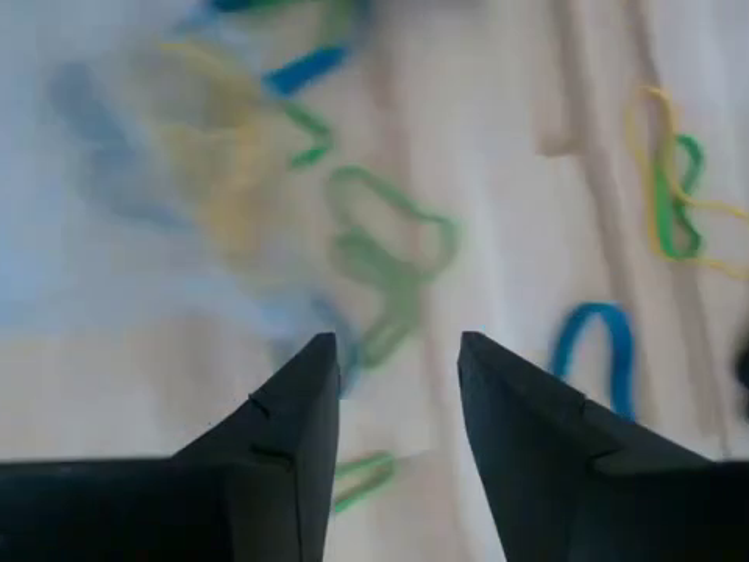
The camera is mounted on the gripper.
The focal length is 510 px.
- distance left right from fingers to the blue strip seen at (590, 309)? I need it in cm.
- right 11.6cm
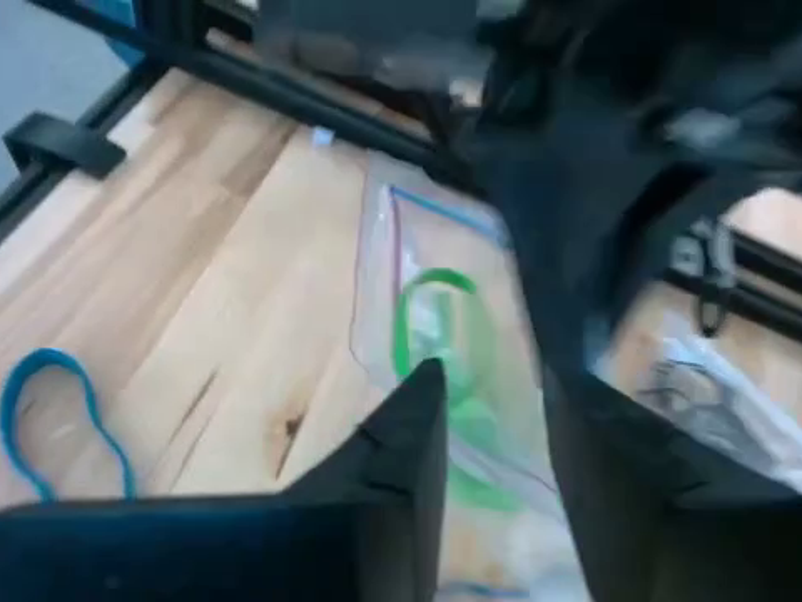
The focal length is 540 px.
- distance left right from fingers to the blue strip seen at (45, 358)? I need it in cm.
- left 20.7cm
